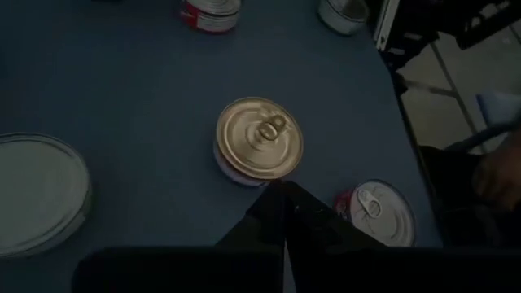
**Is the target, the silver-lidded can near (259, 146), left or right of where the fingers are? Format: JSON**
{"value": "left"}

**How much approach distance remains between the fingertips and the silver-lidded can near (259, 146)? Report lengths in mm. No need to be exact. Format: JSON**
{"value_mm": 133}

